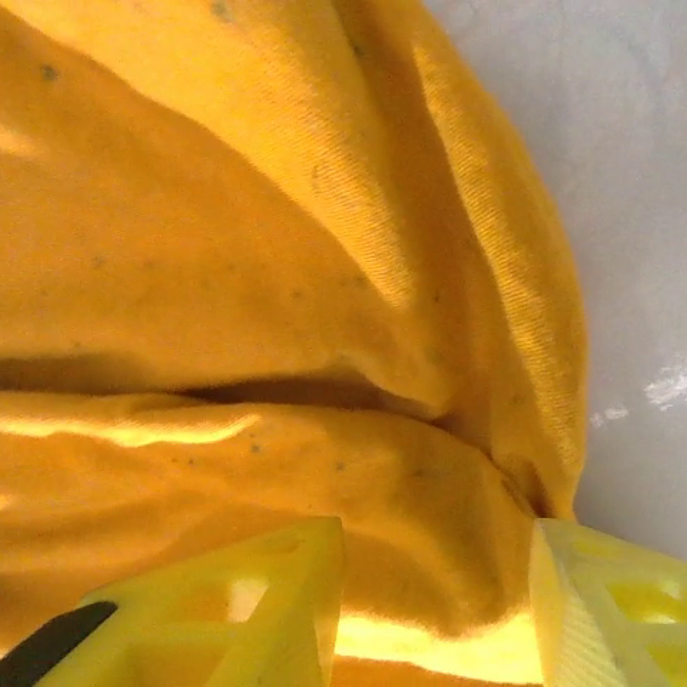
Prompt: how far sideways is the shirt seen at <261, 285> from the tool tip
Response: left: 4.1 cm

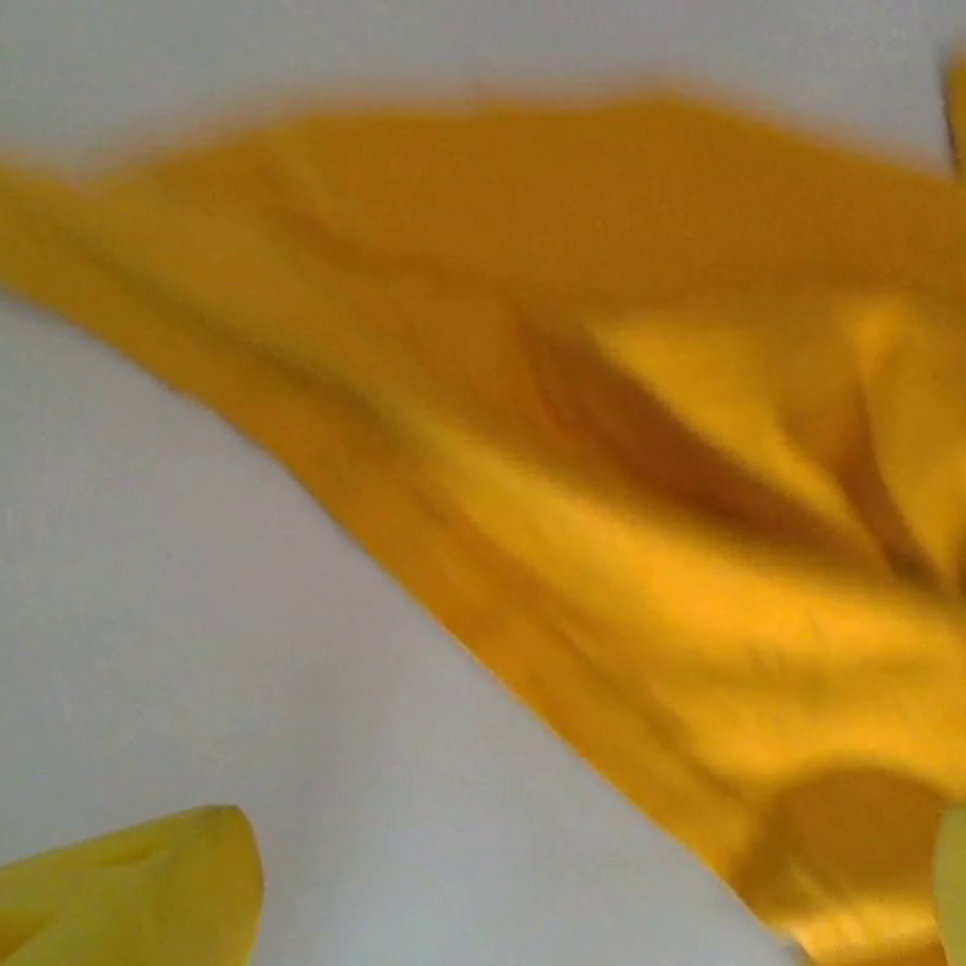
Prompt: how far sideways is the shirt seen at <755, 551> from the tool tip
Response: right: 4.5 cm

